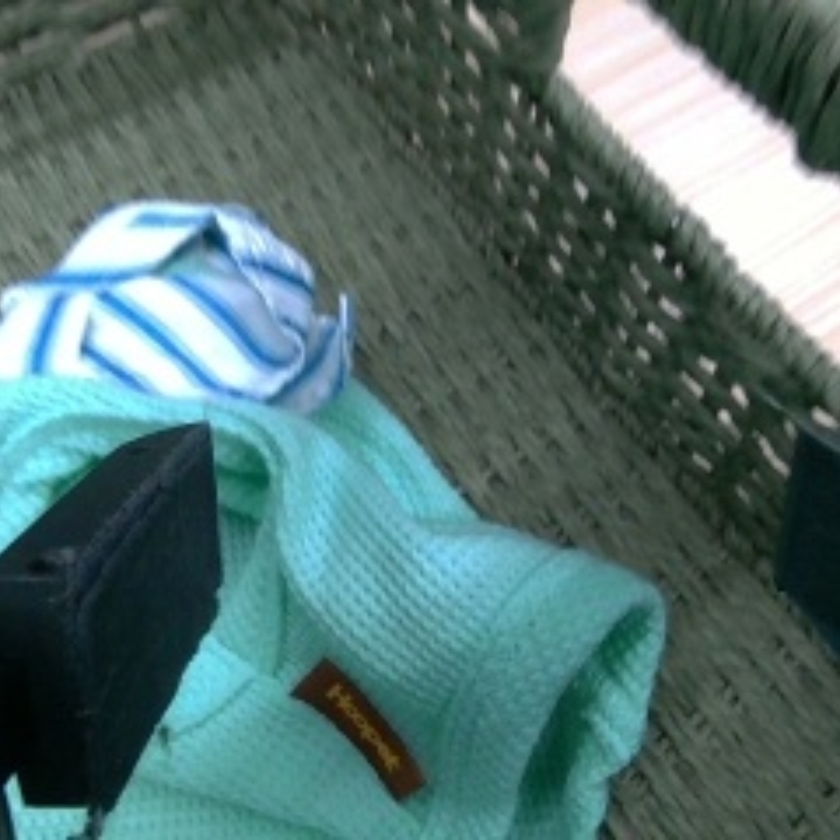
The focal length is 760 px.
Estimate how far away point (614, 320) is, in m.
0.169
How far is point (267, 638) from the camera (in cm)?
15.7
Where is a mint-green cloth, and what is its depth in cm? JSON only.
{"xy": [491, 635], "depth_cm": 12.6}
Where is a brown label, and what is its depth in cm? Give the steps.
Location: (323, 691)
Edge pixels: (309, 674), (418, 787)
Apparent span = √((418 − 309)² + (787 − 674)²) = 157 px
Actual span ≈ 3.0 cm
Depth = focal length × actual span / apparent span = 760 × 3.0 / 157 = 14.5 cm
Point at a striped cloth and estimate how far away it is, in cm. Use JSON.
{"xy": [169, 313], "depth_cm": 16.4}
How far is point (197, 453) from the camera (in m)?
0.092
